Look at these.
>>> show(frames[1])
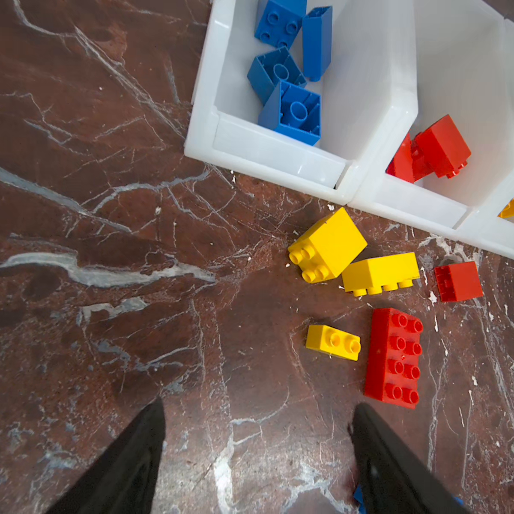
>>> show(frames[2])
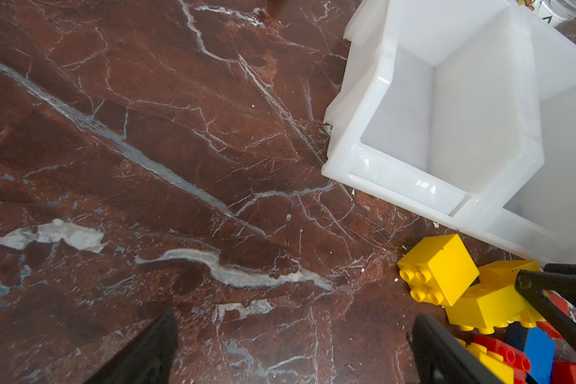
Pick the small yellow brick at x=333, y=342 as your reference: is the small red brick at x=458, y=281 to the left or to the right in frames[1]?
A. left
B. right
B. right
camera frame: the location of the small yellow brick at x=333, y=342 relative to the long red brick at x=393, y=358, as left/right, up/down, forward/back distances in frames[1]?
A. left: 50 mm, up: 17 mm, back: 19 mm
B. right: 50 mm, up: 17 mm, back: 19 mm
A. left: 50 mm, up: 17 mm, back: 19 mm
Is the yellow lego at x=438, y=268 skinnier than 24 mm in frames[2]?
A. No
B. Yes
A. No
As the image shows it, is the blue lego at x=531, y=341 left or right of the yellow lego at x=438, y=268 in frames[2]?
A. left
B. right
B. right
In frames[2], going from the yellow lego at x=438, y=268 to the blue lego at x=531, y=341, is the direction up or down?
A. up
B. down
B. down
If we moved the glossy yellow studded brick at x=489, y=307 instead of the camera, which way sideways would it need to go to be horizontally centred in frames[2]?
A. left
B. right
A. left
